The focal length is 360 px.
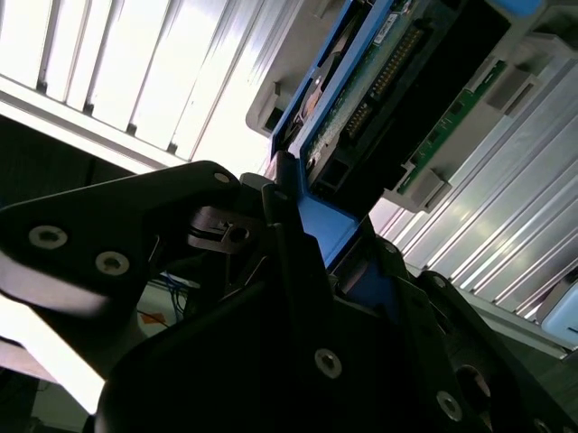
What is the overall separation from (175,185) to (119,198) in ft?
0.06

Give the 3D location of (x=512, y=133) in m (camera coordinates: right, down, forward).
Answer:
(0.217, -0.079, 0.343)

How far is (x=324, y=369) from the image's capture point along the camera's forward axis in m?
0.07

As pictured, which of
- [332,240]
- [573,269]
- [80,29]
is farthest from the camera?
[573,269]

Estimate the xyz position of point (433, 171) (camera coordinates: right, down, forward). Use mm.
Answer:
(142, -42, 349)

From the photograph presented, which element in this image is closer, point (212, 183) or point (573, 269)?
point (212, 183)

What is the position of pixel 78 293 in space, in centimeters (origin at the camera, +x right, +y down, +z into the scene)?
(-3.8, 1.4, 6.5)

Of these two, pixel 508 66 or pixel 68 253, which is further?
pixel 508 66

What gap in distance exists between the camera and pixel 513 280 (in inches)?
17.44

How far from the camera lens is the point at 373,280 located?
0.359ft

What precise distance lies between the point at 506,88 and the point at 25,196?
1.51 meters

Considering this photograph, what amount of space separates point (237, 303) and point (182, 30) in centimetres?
28.2

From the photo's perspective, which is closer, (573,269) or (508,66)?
(508,66)

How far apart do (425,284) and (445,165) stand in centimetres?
27.1

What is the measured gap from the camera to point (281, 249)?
0.09 m

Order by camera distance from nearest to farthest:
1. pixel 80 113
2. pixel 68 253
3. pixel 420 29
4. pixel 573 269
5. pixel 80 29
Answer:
pixel 68 253 < pixel 420 29 < pixel 80 29 < pixel 80 113 < pixel 573 269

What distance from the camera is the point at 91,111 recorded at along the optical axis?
0.33m

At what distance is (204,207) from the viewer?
0.10 m

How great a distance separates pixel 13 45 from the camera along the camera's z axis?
0.957 ft

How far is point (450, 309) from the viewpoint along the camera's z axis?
0.354 feet

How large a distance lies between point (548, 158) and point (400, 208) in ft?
0.50

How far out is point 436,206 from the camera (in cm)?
38.3

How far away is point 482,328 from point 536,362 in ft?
7.35
